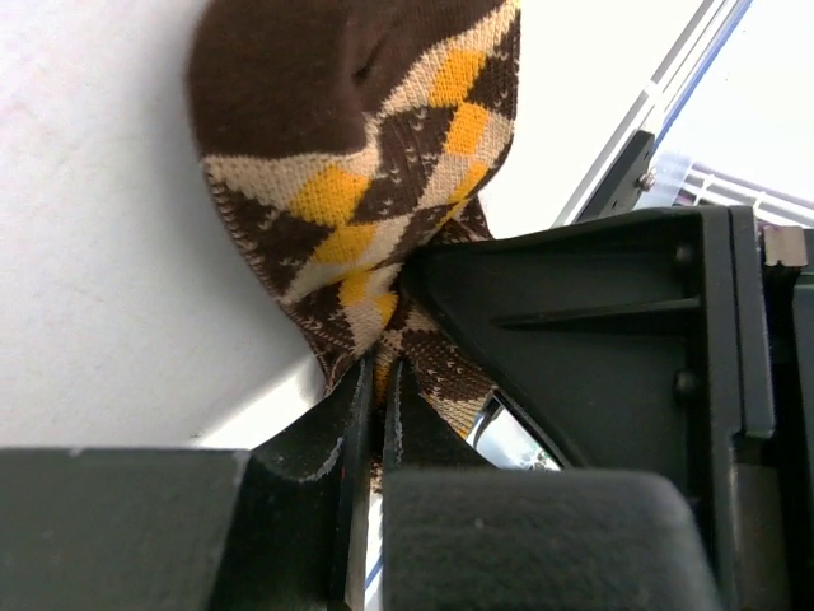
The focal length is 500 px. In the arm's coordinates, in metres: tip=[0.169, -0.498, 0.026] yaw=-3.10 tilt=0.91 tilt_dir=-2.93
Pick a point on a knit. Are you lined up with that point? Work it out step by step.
Knit: pixel (354, 120)
Where the gripper would land if lowered vertically: (385, 367)
Gap right in the image ≈ -0.012 m
Gap up in the image ≈ 0.080 m
Image right, in the arm's axes = (cos(yaw), sin(yaw)) = (cos(-3.10), sin(-3.10)) = (-0.999, -0.042)
Image up, in the arm's axes = (-sin(yaw), cos(yaw)) = (0.042, -0.999)
Move = gap right × image right + gap up × image up = -0.012 × (-0.999, -0.042) + 0.080 × (0.042, -0.999) = (0.015, -0.079) m
Target = tip + move = (0.169, -0.498) + (0.015, -0.079) = (0.184, -0.577) m
Distance to move = √(0.015² + (-0.079)²) = 0.080 m
Lined up (within 0.02 m)? 0.080 ≥ 0.02, so no
